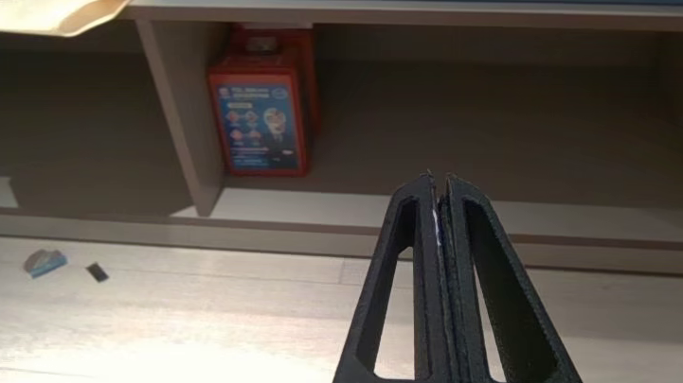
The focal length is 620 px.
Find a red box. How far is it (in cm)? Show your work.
Location: (257, 100)
Opposite edges: (251, 55), (267, 175)
Apparent span = √((267 − 251)² + (175 − 55)²) = 121 px
Physical span ≈ 19.6 cm
Distance from the camera = focal length × physical span ÷ apparent span = 620 × 19.6 ÷ 121 = 100.4 cm
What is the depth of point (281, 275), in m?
0.971
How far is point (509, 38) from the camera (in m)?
1.232
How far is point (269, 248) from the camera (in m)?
1.001
